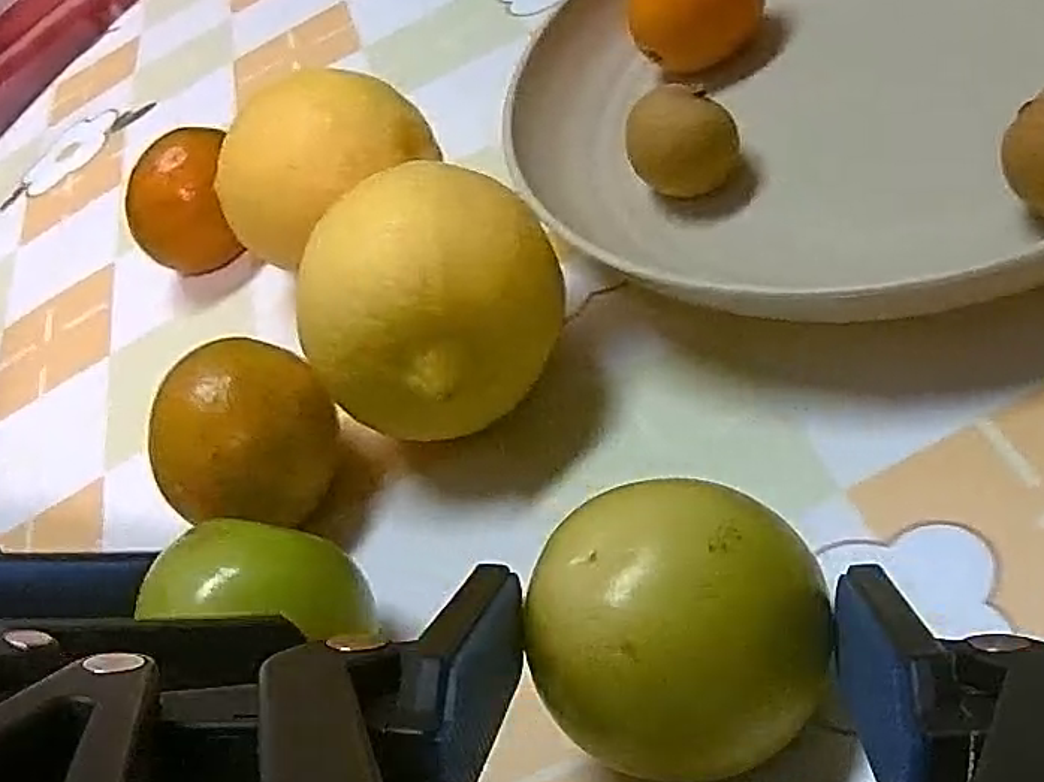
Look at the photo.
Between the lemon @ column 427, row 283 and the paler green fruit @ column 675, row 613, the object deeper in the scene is the lemon.
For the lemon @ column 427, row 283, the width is 5.3 cm.
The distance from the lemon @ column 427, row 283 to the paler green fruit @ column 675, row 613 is 9.9 cm.
